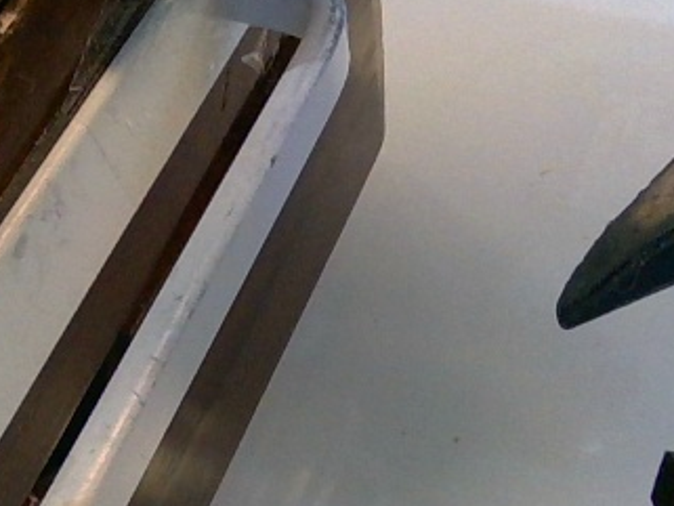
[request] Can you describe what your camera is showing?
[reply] I see a pale, smooth surface with a long, light-coloured raised edge and brown strips running diagonally on the left, and a dark pointed finger, probably my gripper's, reaching in from the right.
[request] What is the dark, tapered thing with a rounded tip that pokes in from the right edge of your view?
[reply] It looks like one of my gripper's fingers.
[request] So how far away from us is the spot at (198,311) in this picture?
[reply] roughly 128 mm
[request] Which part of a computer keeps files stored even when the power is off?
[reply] The storage drive, such as an SSD.
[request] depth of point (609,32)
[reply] roughly 381 mm
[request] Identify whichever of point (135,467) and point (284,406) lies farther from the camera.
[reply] point (284,406)
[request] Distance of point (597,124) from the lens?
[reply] roughly 355 mm
